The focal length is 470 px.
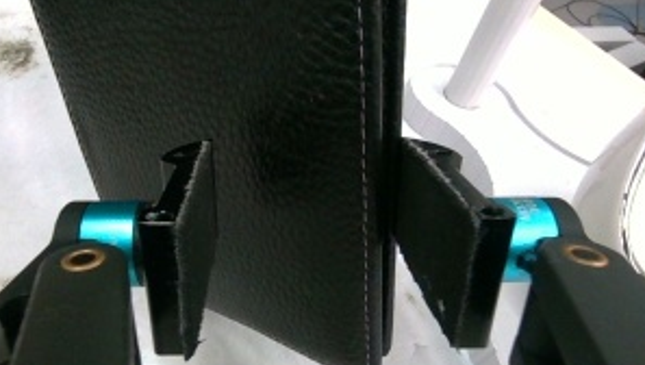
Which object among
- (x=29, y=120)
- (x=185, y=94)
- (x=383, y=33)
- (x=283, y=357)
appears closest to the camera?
(x=383, y=33)

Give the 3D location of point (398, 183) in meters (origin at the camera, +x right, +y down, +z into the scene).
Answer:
(0.016, 0.000, 0.104)

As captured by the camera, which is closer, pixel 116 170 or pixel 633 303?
pixel 633 303

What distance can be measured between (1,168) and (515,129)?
0.241m

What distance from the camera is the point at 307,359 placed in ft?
0.518

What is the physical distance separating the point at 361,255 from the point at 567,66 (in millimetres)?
291

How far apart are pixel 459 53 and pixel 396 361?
221mm

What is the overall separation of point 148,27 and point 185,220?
0.054 meters

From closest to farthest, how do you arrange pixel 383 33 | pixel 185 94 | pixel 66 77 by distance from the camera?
pixel 383 33
pixel 185 94
pixel 66 77

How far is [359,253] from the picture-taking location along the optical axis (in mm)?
104

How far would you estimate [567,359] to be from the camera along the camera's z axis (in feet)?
0.211

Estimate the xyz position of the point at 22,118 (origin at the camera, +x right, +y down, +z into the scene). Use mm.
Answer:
(-139, -30, 206)

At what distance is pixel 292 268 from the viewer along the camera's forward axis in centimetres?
11.6

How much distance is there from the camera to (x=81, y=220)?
77 millimetres

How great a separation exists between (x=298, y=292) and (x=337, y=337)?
0.017 meters

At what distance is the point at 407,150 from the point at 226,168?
0.139 feet

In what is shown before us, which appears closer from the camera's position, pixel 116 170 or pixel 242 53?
pixel 242 53

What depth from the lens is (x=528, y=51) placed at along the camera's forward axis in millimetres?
338

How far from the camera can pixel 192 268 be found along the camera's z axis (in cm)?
7.8

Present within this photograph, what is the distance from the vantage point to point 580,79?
1.066ft

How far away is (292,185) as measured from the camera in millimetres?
104

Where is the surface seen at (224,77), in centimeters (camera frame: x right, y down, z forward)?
(-2.1, -2.3, 10.2)

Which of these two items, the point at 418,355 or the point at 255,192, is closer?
the point at 255,192
